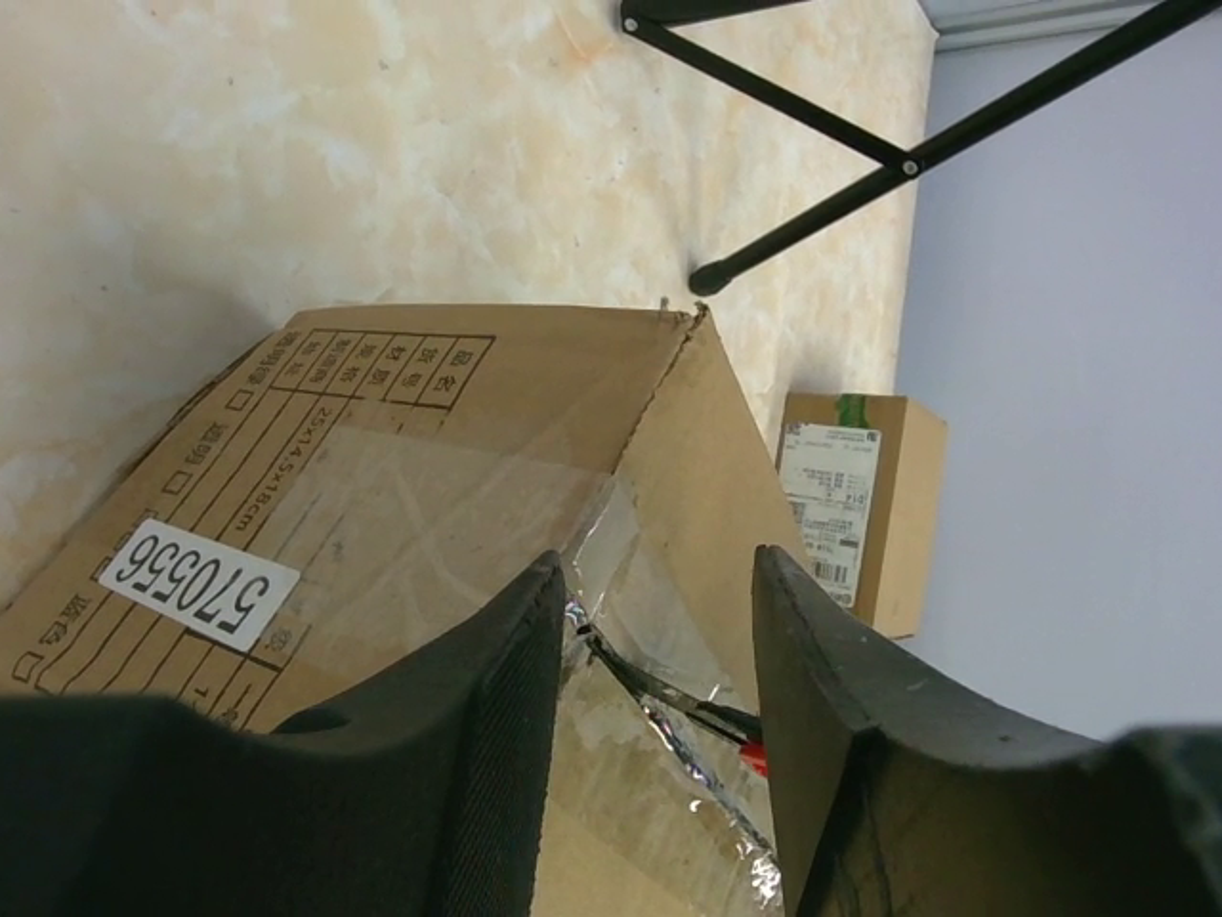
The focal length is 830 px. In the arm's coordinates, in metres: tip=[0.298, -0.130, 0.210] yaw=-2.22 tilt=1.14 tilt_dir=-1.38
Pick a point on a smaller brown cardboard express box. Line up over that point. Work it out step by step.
Smaller brown cardboard express box: at (422, 440)
Where the gripper would land: (468, 531)
Offset right in the picture ≈ 0.011 m (measured parallel to the ground, though from here the point appears left of the landing spot)
Offset up in the picture ≈ 0.017 m
Picture right, in the arm's axes = (cos(yaw), sin(yaw)) = (cos(-2.22), sin(-2.22)) = (-0.605, -0.797)
Picture up, in the arm's axes = (-sin(yaw), cos(yaw)) = (0.797, -0.605)
Move = offset right · picture right + offset up · picture up = 0.011 · (-0.605, -0.797) + 0.017 · (0.797, -0.605) = (0.007, -0.019) m
Target = tip + move = (0.298, -0.130) + (0.007, -0.019) = (0.305, -0.149) m
Length of the move = √(0.007² + (-0.019)²) = 0.02025 m
Already lined up (within 0.02 m)? 0.02025 ≥ 0.02, so no
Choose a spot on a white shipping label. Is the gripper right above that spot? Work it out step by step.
White shipping label: at (214, 587)
Where the gripper would land: (468, 531)
Offset right in the picture ≈ -0.022 m
Offset up in the picture ≈ -0.018 m
Picture right, in the arm's axes = (cos(yaw), sin(yaw)) = (cos(-2.22), sin(-2.22)) = (-0.605, -0.797)
Picture up, in the arm's axes = (-sin(yaw), cos(yaw)) = (0.797, -0.605)
Move = offset right · picture right + offset up · picture up = -0.022 · (-0.605, -0.797) + (-0.018) · (0.797, -0.605) = (-0.001, 0.028) m
Target = tip + move = (0.298, -0.130) + (-0.001, 0.028) = (0.297, -0.102) m
Length of the move = √((-0.001)² + 0.028²) = 0.028 m
Lined up (within 0.02 m)? 0.028 ≥ 0.02, so no
